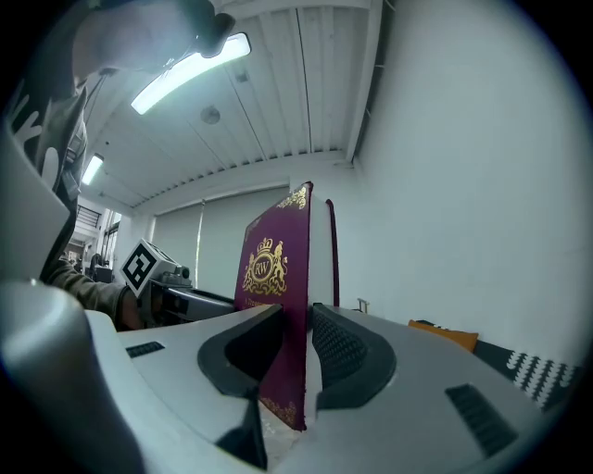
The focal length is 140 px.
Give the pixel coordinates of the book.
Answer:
[277, 277]

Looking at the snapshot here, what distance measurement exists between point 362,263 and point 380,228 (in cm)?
47.1

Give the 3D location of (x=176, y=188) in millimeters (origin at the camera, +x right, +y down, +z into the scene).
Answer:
(-2525, -1005, 2305)

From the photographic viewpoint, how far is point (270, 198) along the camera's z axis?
7.134 feet

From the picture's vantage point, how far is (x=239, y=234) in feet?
6.882

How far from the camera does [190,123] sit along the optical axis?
117.3 cm

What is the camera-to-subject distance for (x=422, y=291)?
823 mm

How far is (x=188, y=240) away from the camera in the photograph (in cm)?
226.7

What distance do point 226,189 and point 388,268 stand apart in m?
2.625

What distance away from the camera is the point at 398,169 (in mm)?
1005

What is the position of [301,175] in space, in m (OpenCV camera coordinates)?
(0.064, -0.916, 1.998)

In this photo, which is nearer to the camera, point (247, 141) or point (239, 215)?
point (247, 141)

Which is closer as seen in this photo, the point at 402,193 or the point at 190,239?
the point at 402,193

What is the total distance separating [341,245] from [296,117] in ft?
5.463

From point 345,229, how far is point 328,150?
4.111 ft

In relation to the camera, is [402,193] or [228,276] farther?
[228,276]

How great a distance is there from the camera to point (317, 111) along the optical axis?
130.9 cm

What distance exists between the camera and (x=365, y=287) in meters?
1.513
